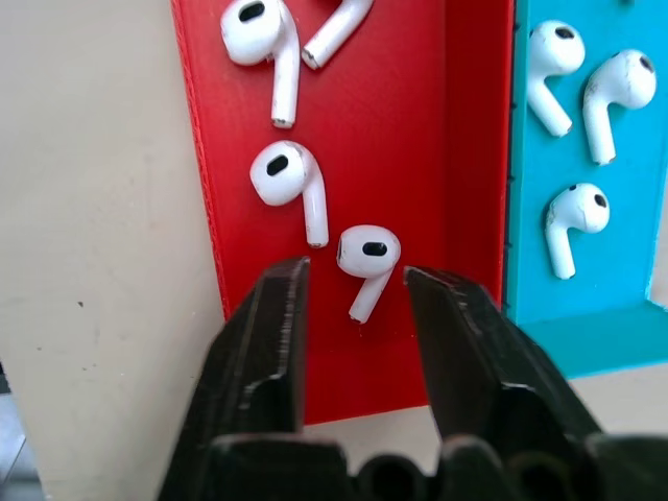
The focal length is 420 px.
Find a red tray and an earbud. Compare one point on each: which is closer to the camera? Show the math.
Red tray: at (402, 120), depth ≈ 11.6 cm
Earbud: at (258, 28), depth ≈ 9.5 cm
Depths: 9.5 < 11.6
Closer: earbud
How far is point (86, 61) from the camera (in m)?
0.104
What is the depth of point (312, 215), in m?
0.114
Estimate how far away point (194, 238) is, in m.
0.119
